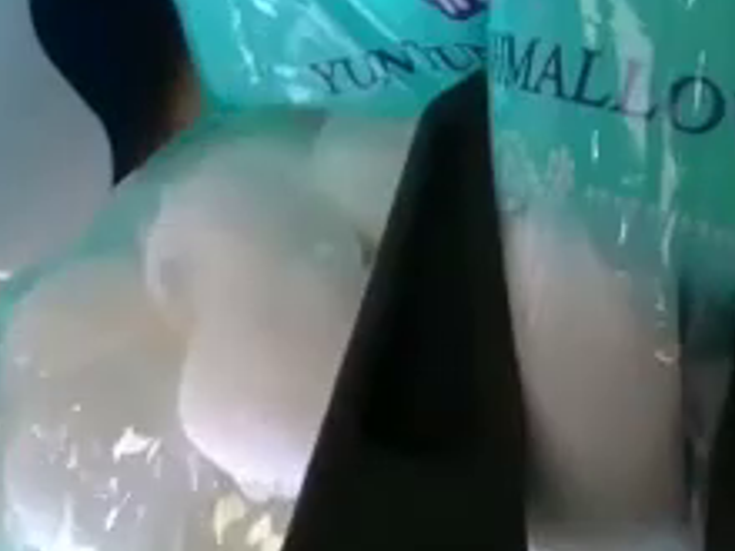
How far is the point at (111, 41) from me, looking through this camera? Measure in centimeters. 16.7 centimeters
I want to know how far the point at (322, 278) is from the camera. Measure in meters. 0.109 meters
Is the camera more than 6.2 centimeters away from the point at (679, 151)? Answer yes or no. yes
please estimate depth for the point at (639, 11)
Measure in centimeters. 8.1 centimeters
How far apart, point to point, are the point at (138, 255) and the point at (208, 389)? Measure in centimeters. 2.0 centimeters
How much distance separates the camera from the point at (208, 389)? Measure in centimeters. 10.6 centimeters
